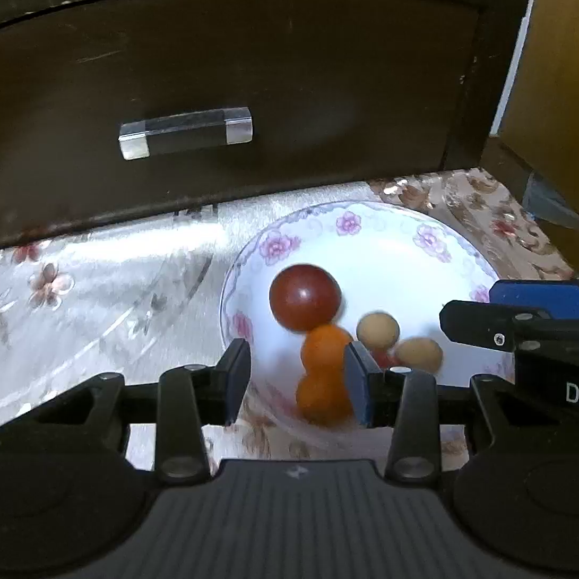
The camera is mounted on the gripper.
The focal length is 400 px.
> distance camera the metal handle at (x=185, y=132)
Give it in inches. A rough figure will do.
roughly 9 inches
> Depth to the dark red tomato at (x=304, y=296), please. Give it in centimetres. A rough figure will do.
roughly 21 centimetres
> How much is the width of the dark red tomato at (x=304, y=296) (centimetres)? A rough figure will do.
roughly 4 centimetres
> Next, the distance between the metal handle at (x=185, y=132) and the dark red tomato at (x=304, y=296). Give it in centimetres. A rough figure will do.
roughly 13 centimetres
